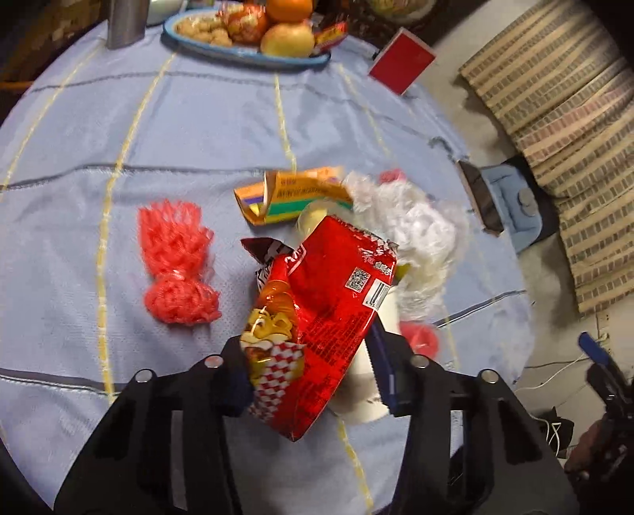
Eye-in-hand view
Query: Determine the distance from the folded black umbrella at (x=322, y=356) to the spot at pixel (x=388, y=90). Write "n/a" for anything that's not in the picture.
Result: n/a
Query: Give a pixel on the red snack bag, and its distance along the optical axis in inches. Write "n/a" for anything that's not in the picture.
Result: (x=317, y=317), 3.9 in
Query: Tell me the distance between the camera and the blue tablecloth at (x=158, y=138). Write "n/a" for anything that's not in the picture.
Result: Depth: 6.5 in.
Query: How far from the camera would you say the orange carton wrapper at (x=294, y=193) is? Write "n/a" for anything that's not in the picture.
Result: Its depth is about 6.1 in.
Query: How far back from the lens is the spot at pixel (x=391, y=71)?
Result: About 15.7 in from the camera.
